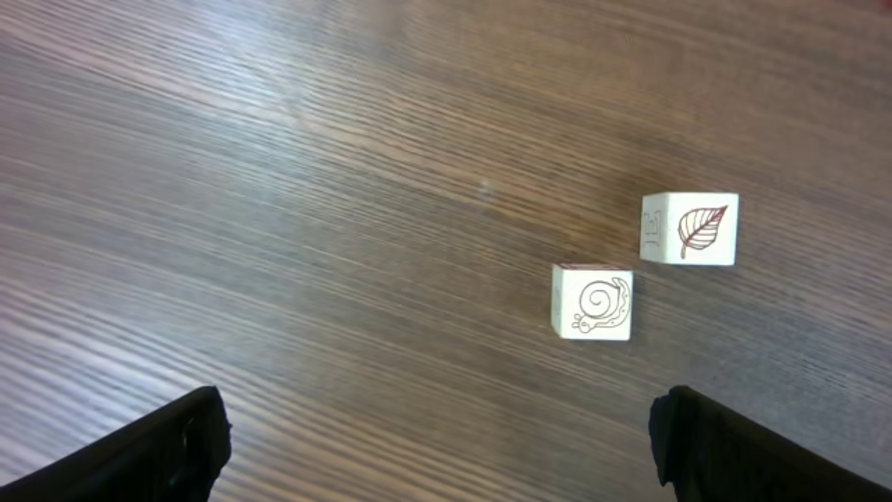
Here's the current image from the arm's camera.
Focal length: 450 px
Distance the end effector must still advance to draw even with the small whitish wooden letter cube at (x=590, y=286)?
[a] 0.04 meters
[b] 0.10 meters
b
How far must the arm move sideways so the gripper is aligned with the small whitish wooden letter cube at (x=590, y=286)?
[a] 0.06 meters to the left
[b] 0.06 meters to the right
b
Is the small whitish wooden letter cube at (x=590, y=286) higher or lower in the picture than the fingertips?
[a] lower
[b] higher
b
